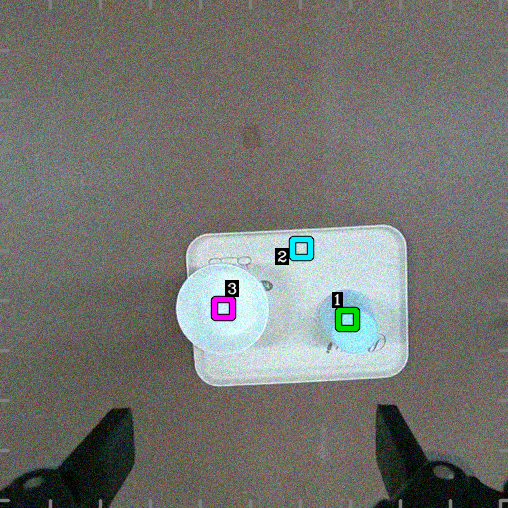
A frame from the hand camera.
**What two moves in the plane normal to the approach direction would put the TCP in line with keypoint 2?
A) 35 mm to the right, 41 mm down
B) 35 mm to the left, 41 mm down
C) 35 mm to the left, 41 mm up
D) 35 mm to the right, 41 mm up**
D

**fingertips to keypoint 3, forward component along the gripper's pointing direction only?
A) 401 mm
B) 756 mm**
A

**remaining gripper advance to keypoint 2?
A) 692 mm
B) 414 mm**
B

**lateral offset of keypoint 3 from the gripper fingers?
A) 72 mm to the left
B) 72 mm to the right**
A

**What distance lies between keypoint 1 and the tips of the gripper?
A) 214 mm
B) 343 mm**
B

